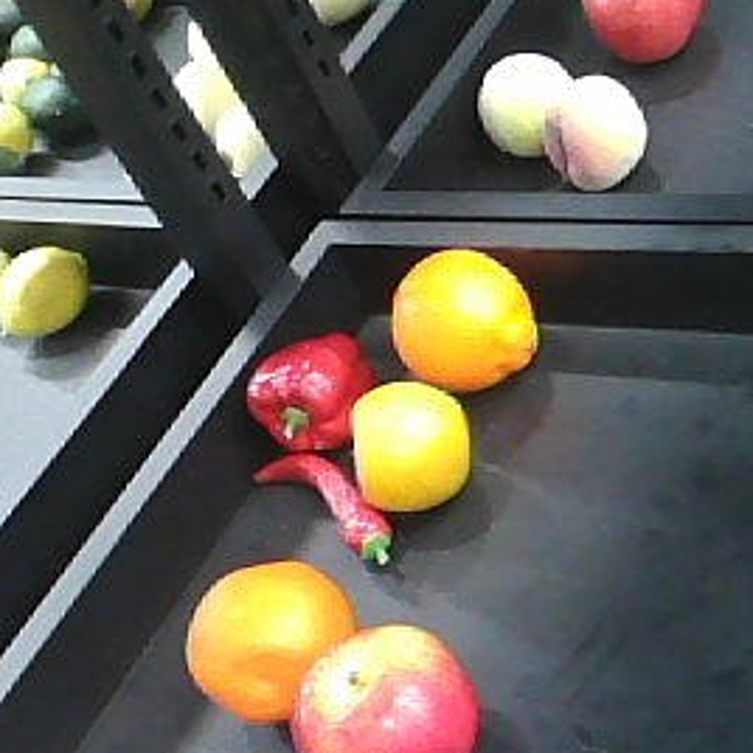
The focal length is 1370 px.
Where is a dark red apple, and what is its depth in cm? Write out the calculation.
Pixel: (653, 18)
Endpoints: (585, 14), (701, 14)
Size in the image = 701 − 585 = 116 px
Actual size ≈ 9.3 cm
Depth = focal length × actual size ÷ size in the image = 1370 × 9.3 ÷ 116 = 109.8 cm
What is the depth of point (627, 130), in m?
1.028
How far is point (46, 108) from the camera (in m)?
1.379
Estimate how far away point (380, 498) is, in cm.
86.3
